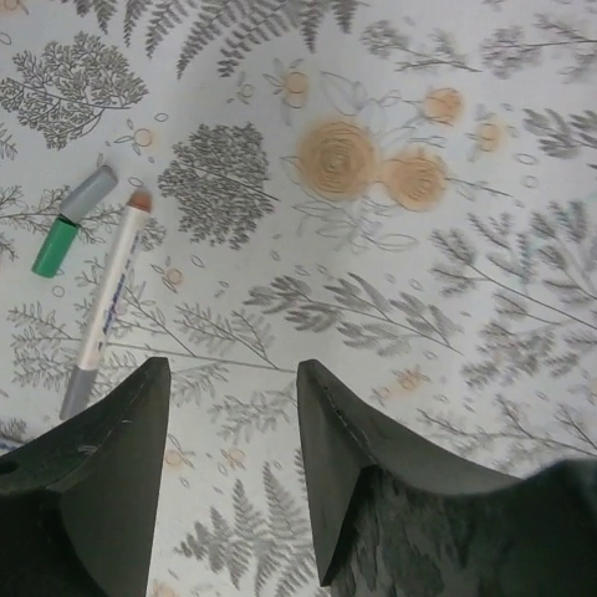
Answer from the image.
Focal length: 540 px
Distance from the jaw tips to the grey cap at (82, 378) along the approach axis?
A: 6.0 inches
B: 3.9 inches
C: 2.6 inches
C
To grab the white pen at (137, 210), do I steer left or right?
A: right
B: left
B
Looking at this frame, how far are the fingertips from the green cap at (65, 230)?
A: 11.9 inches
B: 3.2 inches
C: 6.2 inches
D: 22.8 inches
C
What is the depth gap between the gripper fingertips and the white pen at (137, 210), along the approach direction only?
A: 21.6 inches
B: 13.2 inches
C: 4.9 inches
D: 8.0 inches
C
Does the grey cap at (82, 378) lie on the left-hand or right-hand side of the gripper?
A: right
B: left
B
